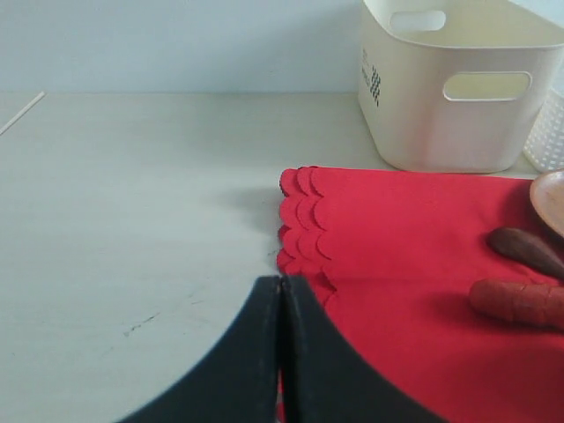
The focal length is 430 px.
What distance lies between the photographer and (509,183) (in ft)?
1.47

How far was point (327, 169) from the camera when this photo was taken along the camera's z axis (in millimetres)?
434

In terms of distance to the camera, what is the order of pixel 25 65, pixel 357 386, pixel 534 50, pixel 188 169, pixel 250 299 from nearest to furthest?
pixel 357 386 < pixel 250 299 < pixel 534 50 < pixel 188 169 < pixel 25 65

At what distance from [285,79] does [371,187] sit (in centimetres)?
29.2

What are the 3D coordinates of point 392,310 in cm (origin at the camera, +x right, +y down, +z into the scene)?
(8.3, 8.8, 32.1)

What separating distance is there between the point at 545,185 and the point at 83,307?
1.432 feet

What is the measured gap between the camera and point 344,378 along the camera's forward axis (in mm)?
71

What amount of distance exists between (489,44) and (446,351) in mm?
425

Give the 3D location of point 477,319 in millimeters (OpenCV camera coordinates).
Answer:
(142, 92, 317)

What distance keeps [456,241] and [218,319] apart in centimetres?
21.6

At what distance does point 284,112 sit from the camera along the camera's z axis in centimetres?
61.4

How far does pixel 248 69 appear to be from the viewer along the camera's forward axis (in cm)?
64.7

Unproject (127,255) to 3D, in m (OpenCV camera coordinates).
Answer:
(-0.134, 0.055, 0.380)

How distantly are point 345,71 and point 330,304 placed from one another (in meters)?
0.42

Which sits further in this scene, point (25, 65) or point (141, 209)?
point (25, 65)

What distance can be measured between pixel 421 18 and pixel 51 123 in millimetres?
523

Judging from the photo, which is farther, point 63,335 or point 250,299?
point 63,335

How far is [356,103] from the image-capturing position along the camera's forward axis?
2.083ft

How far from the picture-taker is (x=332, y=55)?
25.02 inches

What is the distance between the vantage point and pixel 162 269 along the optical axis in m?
0.37

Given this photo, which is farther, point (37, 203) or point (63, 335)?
point (37, 203)

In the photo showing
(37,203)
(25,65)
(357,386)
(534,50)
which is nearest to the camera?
(357,386)

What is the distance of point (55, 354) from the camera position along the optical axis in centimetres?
30.1
